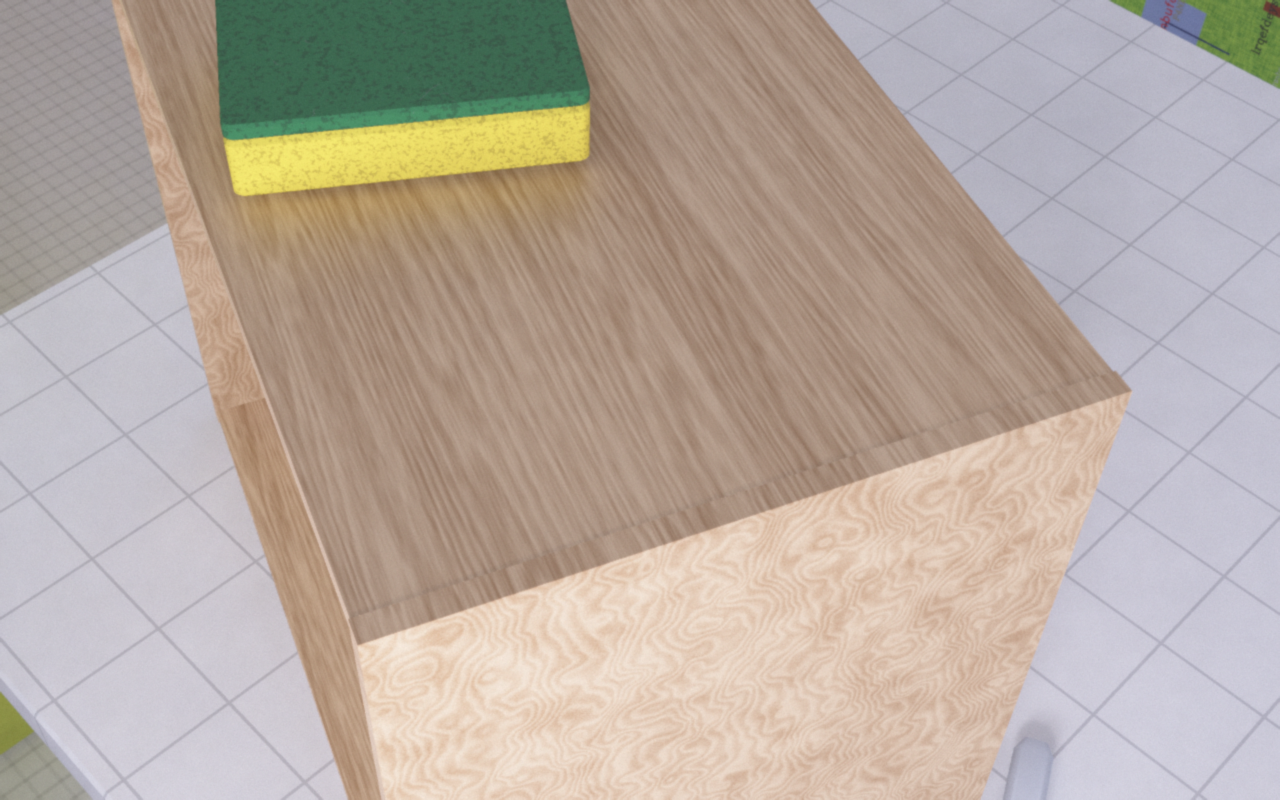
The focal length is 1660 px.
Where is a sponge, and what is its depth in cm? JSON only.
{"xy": [396, 89], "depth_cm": 51.2}
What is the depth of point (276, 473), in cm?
78.7
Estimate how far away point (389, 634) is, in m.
0.415
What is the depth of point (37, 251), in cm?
195.7
